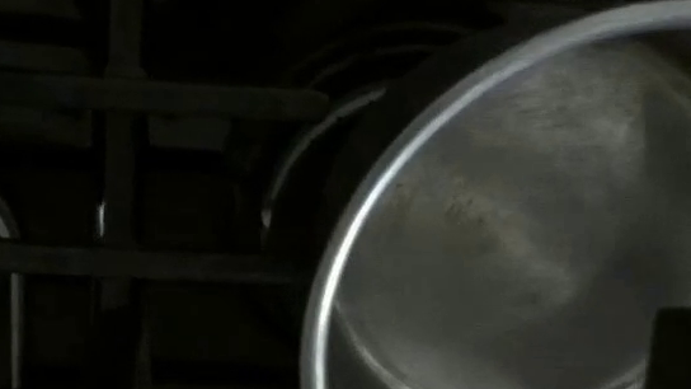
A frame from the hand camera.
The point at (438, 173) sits 277 millimetres from the camera.
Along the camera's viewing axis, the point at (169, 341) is 303 millimetres out.
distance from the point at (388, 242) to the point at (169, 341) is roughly 82 millimetres
